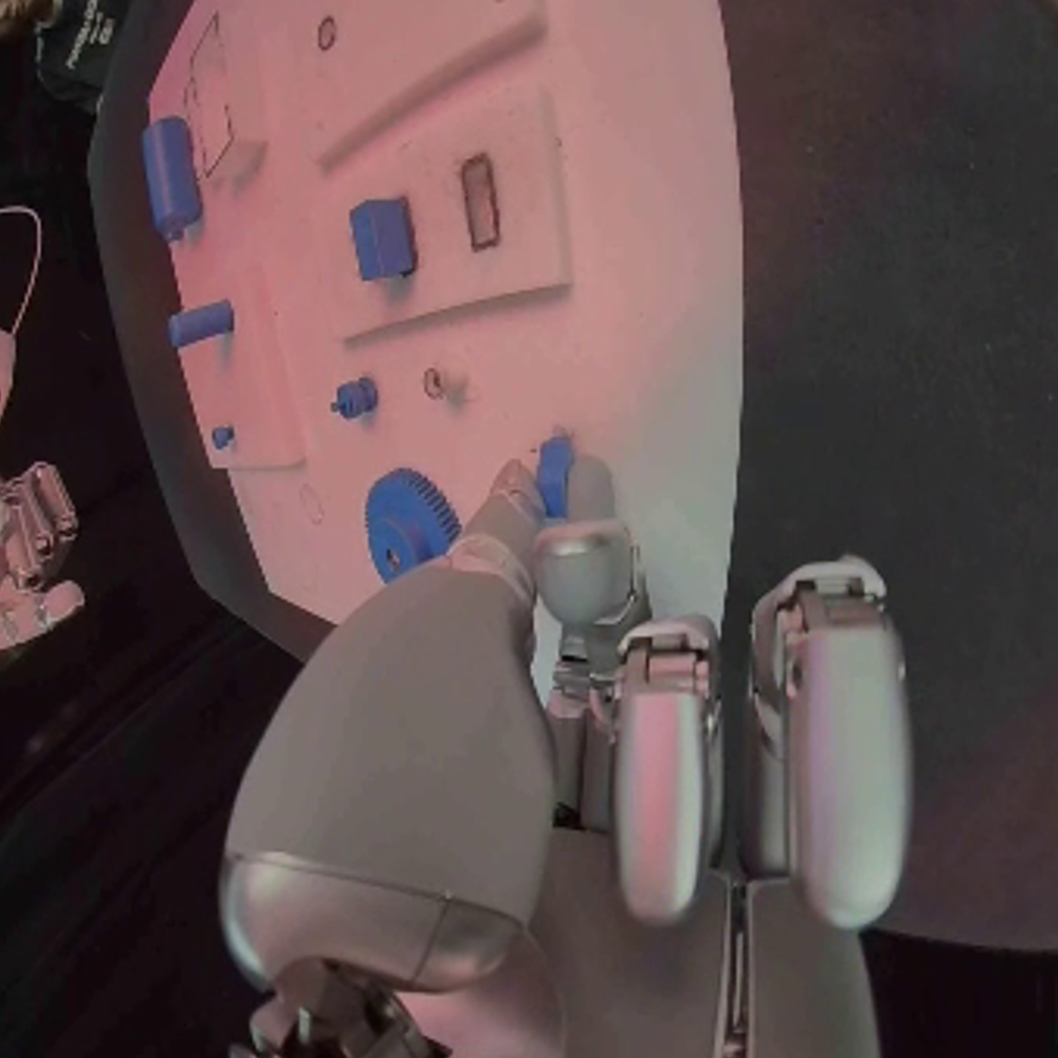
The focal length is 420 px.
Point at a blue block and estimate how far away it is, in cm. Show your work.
Location: (382, 226)
Opposite edges: (377, 202), (390, 276)
Size in pixels = sqrt((390 - 377)**2 + (276 - 202)**2) = 75 px
Real size ~ 2.3 cm
Depth = focal length * real size / size in pixels = 420 * 2.3 / 75 = 12.9 cm
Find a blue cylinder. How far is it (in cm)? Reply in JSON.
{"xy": [216, 319], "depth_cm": 20.0}
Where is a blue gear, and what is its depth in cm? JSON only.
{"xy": [407, 516], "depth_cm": 19.6}
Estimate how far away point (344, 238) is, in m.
0.153
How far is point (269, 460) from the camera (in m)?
0.252
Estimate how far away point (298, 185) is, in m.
0.159
